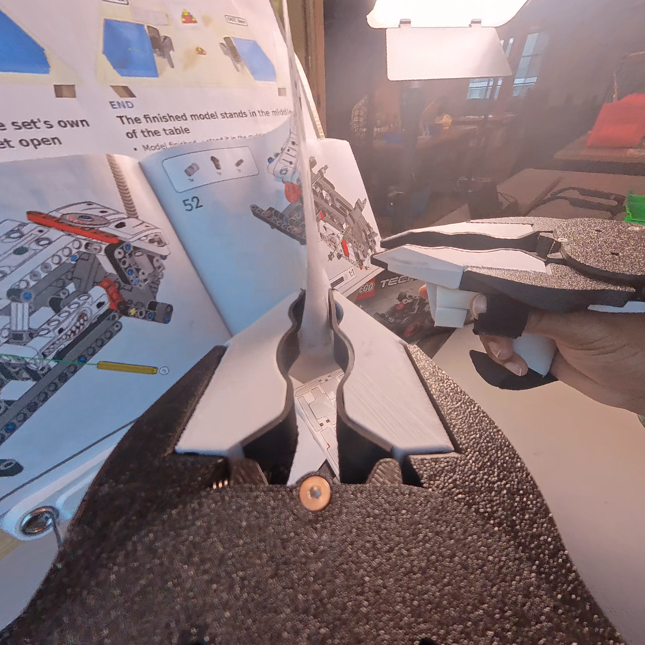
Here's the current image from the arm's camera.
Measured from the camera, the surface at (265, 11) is 19.5 cm away.
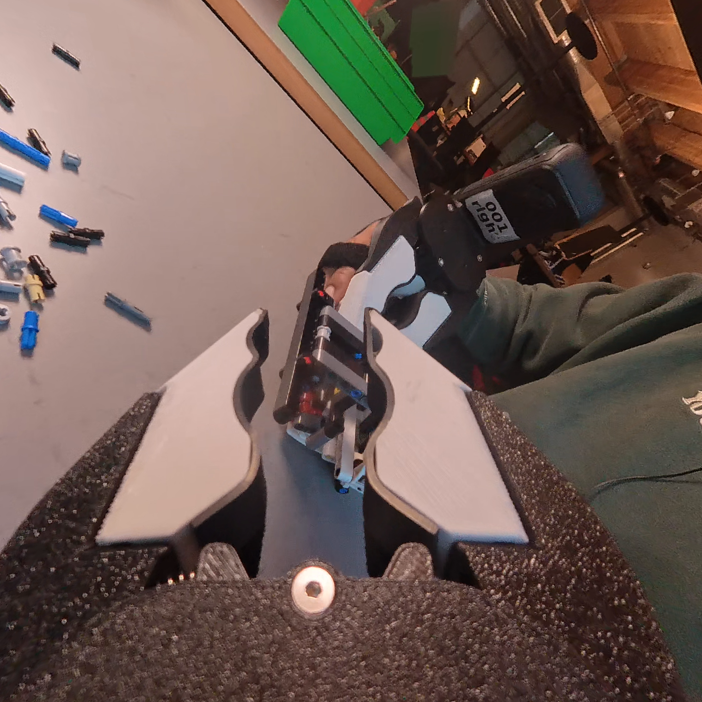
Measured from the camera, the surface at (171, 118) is 30.5 cm away.
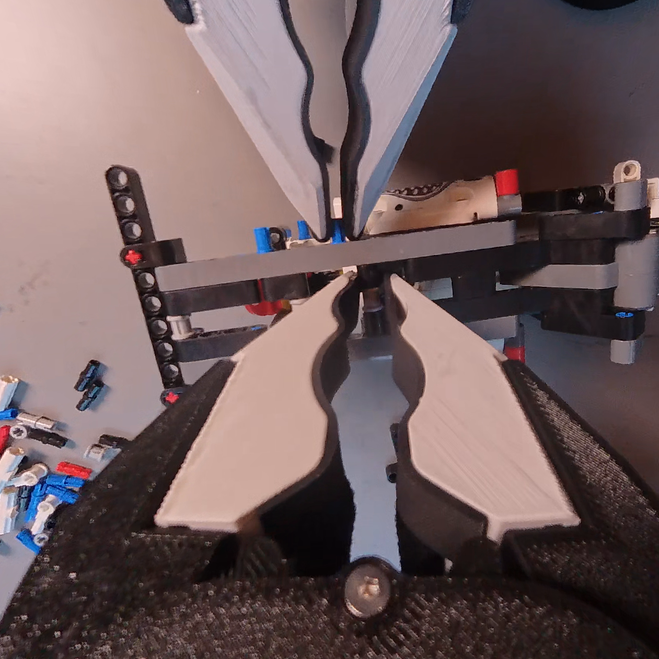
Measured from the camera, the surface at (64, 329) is 21.7 cm away.
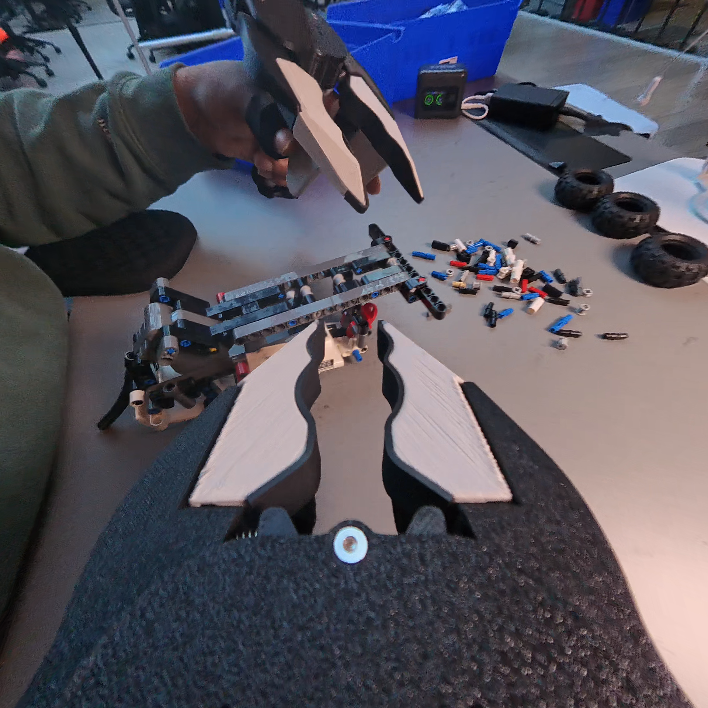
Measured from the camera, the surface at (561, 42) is 300.6 cm away.
